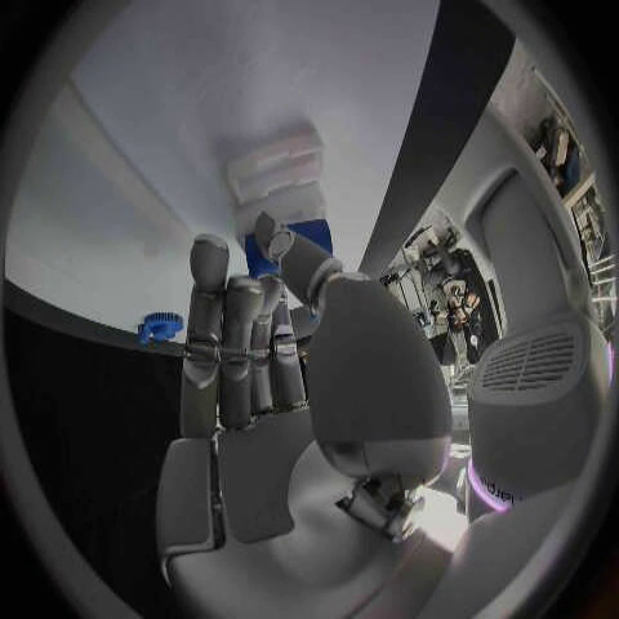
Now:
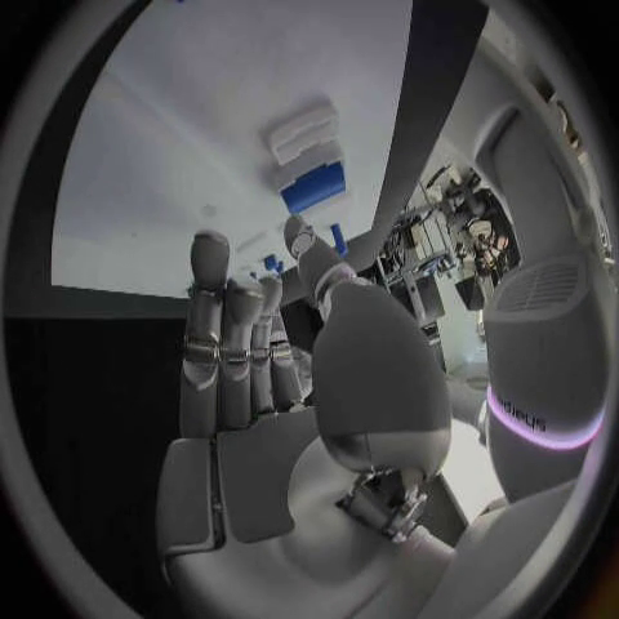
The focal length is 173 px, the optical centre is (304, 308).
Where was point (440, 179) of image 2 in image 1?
[418, 240]
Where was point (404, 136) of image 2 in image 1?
[399, 192]
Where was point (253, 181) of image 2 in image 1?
[208, 220]
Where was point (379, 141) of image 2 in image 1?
[371, 194]
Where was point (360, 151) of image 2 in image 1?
[347, 203]
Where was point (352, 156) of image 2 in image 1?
[336, 208]
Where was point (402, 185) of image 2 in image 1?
[389, 247]
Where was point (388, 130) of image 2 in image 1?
[383, 182]
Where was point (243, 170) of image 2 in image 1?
[195, 205]
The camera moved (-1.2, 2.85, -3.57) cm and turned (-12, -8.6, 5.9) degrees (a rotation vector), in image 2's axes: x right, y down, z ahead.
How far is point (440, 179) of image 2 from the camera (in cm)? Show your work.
Same point in image 1: (418, 240)
Lens distortion: too large to triangulate
Depth by eye ≈ 156.9 cm
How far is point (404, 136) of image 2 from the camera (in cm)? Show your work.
Same point in image 1: (399, 192)
Lens distortion: too large to triangulate
Depth by eye ≈ 13.7 cm
